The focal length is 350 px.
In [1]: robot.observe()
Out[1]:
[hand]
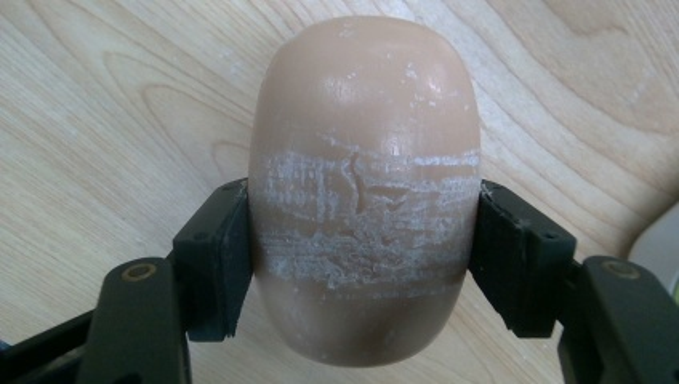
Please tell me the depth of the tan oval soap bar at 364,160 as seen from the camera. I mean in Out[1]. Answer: 0.069m
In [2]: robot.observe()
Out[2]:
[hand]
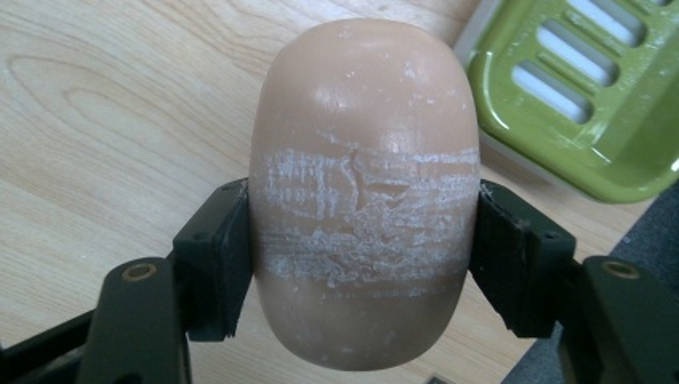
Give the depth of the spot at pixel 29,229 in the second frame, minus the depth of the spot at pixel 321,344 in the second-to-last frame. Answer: 0.070m
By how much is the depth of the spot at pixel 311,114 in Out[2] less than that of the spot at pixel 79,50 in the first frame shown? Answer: 0.043m
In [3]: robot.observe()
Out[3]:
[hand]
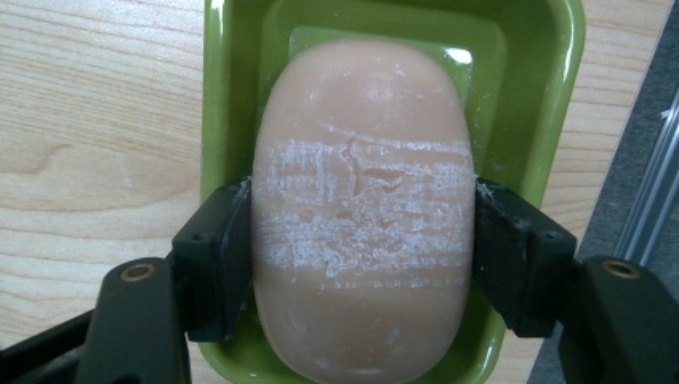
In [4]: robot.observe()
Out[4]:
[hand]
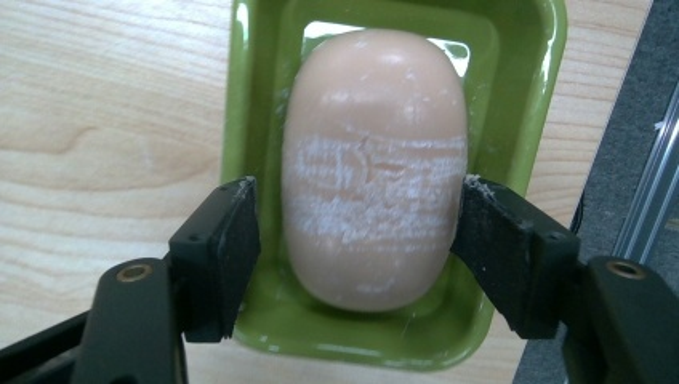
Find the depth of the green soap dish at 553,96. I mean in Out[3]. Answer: 0.089m
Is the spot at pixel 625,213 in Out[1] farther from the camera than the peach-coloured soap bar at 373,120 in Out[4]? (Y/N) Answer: Y
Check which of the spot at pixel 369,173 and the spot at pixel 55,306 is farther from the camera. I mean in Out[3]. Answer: the spot at pixel 55,306
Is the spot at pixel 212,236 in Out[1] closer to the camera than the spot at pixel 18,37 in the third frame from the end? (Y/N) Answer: Y
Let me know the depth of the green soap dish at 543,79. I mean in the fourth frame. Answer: 0.100m
